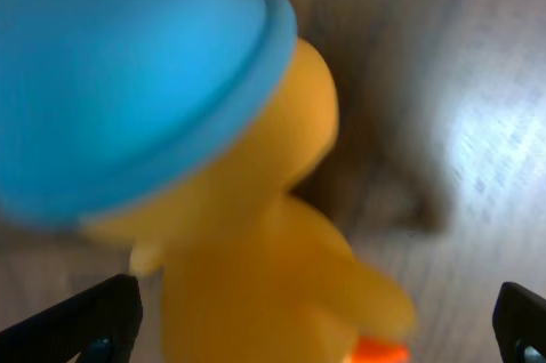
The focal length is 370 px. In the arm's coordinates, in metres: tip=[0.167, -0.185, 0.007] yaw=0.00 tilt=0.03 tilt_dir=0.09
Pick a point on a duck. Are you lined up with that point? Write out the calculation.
Duck: at (259, 279)
Where the gripper would land: (311, 310)
Offset right in the picture ≈ -0.011 m
Offset up in the picture ≈ 0.019 m
Picture right, in the arm's axes = (cos(yaw), sin(yaw)) = (cos(0.00), sin(0.00)) = (1.000, 0.000)
Picture up, in the arm's axes = (-sin(yaw), cos(yaw)) = (0.000, 1.000)
Move = offset right × picture right + offset up × picture up = -0.011 × (1.000, 0.000) + 0.019 × (0.000, 1.000) = (-0.011, 0.019) m
New position = tip + move = (0.167, -0.185) + (-0.011, 0.019) = (0.156, -0.166) m
Distance to move = √((-0.011)² + 0.019²) = 0.022 m
Lined up (within 0.02 m)? 0.022 ≥ 0.02, so no
